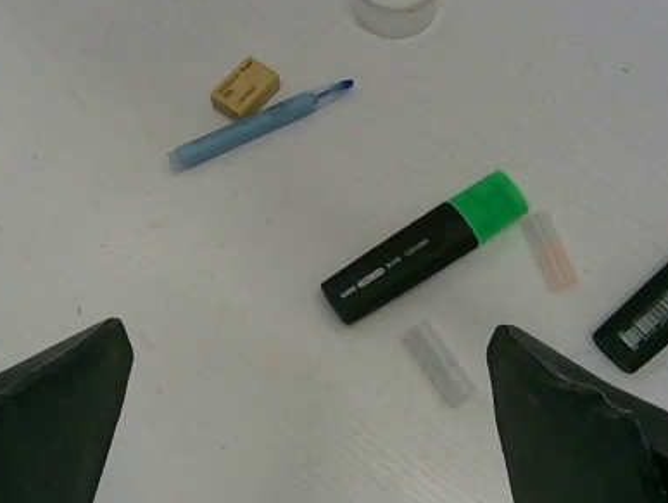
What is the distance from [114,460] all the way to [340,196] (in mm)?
162

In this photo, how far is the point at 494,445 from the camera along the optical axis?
28.7 centimetres

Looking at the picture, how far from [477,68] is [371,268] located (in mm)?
140

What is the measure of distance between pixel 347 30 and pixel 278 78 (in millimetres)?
56

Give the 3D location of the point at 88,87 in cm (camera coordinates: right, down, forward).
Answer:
(-13.6, -9.1, 37.6)

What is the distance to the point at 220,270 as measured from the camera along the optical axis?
32.6cm

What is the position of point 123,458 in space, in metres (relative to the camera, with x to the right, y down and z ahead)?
(-0.091, 0.089, 0.289)

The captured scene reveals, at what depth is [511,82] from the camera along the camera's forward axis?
1.210 ft

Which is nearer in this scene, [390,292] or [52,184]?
[390,292]

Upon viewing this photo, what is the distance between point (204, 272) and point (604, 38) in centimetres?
25.6

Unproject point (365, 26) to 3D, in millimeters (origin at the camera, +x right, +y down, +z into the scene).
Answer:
(18, -127, 386)

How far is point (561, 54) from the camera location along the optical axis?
0.38 metres

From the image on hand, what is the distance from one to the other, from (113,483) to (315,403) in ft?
0.30

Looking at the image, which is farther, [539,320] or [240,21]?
[240,21]

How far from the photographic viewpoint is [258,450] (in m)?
0.29

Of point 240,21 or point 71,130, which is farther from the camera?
point 240,21

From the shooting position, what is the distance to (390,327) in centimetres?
31.1

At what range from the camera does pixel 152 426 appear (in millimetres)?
294

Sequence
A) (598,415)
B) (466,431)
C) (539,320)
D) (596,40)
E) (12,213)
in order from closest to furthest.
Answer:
(598,415)
(466,431)
(539,320)
(12,213)
(596,40)

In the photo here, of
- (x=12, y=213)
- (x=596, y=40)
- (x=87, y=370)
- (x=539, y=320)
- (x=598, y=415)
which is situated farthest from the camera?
(x=596, y=40)

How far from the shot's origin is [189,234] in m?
0.33

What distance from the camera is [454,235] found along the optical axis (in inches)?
12.31

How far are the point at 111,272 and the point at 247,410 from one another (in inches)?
3.81
